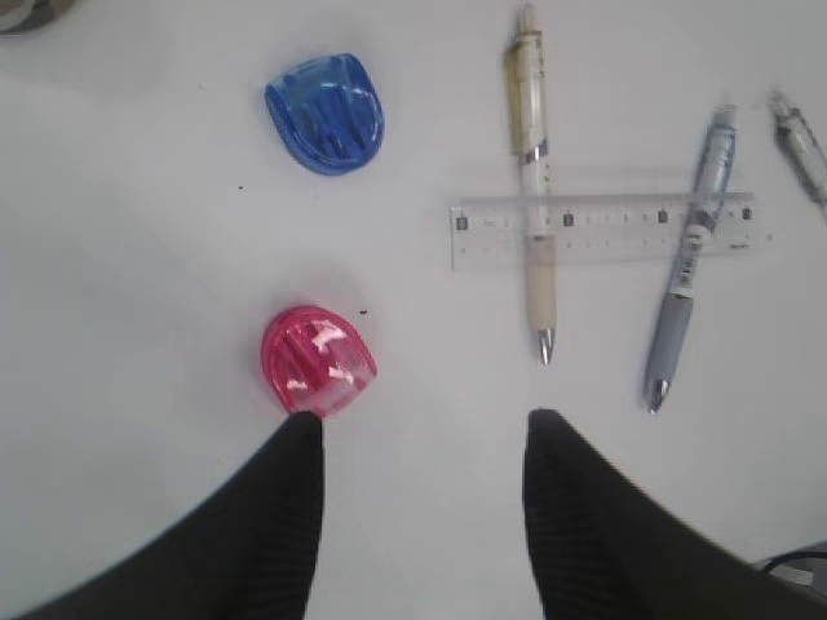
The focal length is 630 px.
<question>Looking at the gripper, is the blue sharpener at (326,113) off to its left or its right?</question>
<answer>Left</answer>
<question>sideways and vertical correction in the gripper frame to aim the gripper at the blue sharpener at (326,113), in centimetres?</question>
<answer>Left 3 cm, up 5 cm</answer>
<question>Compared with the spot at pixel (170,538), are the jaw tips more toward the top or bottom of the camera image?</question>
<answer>Top</answer>
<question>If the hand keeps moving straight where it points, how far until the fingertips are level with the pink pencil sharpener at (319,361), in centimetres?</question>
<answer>10 cm</answer>
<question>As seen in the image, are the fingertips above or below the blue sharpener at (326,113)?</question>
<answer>Below</answer>
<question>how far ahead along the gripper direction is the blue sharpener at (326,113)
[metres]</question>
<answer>0.13 m</answer>
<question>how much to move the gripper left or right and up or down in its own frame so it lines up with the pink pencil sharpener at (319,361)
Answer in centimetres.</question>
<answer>Left 4 cm, down 3 cm</answer>
